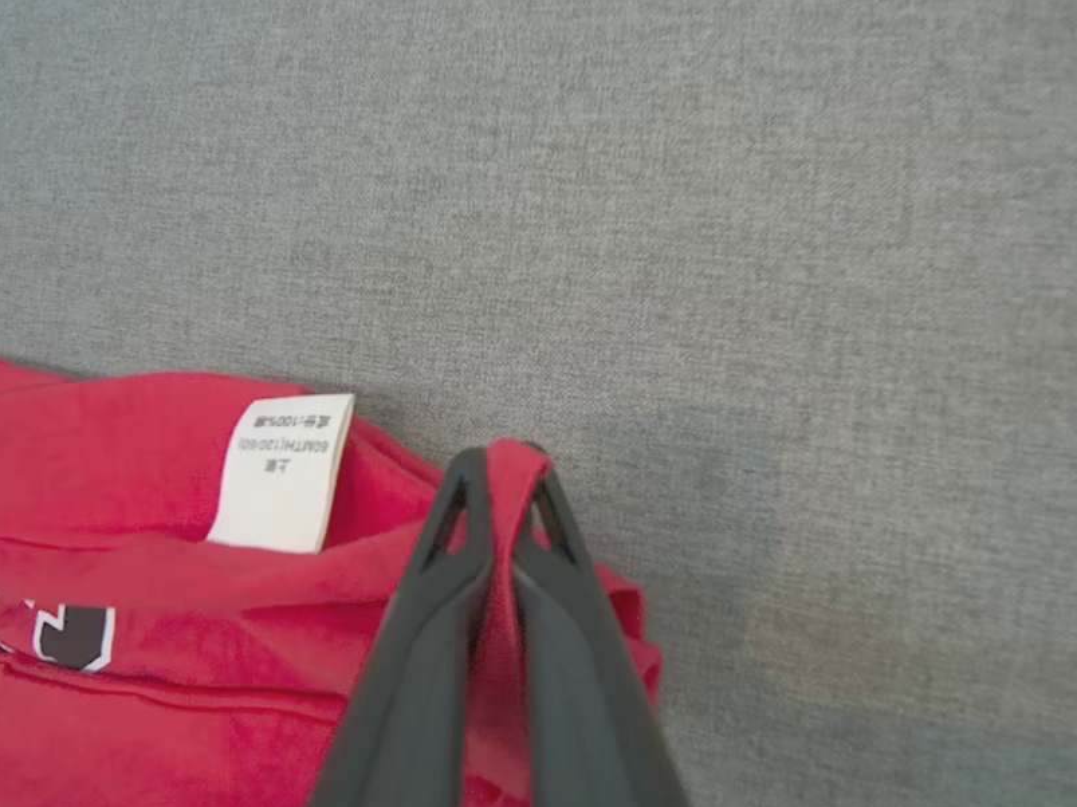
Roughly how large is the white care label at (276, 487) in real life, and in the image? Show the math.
True size: about 2.9 cm
Edge pixels: (263, 549), (297, 396)
Size in the image = sqrt((297 - 263)^2 + (549 - 396)^2) = 157 px
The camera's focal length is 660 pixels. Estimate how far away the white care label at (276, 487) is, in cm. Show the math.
Distance = focal length * true size / size in the image = 660 * 2.9 / 157 = 12.2 cm
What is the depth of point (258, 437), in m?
0.125
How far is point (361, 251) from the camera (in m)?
0.157
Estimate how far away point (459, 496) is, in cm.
8.9
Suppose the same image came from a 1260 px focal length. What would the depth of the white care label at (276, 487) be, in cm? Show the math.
Distance = focal length * true size / size in the image = 1260 * 2.9 / 157 = 23.3 cm
